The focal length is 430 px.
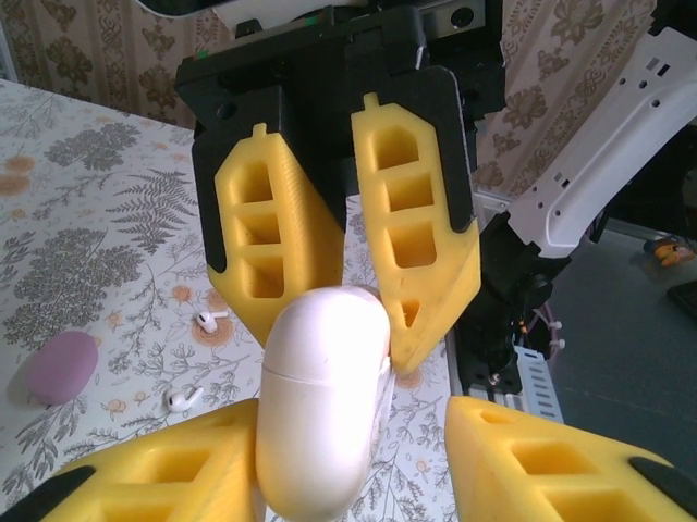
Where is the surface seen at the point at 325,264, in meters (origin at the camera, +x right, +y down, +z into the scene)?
(-0.008, 0.001, 0.124)

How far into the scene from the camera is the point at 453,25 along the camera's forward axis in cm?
11.4

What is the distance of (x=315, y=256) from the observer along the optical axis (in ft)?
0.38

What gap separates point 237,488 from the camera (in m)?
0.07

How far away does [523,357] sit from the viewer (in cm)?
51.3

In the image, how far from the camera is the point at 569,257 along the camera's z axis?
417 millimetres

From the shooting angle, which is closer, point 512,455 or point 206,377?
point 512,455

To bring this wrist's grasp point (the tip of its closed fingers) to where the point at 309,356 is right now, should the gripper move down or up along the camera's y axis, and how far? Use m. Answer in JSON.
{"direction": "up", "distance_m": 0.019}

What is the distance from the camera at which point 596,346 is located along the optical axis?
560mm

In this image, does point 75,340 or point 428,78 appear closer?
point 428,78

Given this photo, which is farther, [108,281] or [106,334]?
[108,281]

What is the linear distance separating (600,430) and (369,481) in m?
0.28

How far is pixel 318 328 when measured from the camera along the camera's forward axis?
0.07 m

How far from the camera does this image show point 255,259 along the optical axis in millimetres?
107

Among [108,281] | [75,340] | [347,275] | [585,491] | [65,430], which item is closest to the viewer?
[585,491]

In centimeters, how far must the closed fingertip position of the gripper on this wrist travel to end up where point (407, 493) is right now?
32.2

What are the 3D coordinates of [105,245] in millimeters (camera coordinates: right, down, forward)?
(-271, -18, 462)

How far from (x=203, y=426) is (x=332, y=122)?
9.2 centimetres

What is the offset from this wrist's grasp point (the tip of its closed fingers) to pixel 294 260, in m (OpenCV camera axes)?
(-0.016, -0.035, 0.011)

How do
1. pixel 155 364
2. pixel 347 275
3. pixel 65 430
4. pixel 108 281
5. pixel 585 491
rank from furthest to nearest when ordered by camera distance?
pixel 347 275 > pixel 108 281 > pixel 155 364 > pixel 65 430 > pixel 585 491

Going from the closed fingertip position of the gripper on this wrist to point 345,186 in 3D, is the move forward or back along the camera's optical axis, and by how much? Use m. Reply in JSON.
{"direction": "forward", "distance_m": 0.065}

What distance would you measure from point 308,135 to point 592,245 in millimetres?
751

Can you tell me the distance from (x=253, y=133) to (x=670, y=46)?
343 mm

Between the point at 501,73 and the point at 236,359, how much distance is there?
0.36 meters

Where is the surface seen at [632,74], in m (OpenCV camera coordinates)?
(0.217, -0.145, 0.325)

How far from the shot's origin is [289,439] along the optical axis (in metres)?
0.07

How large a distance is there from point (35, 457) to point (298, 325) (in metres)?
0.36
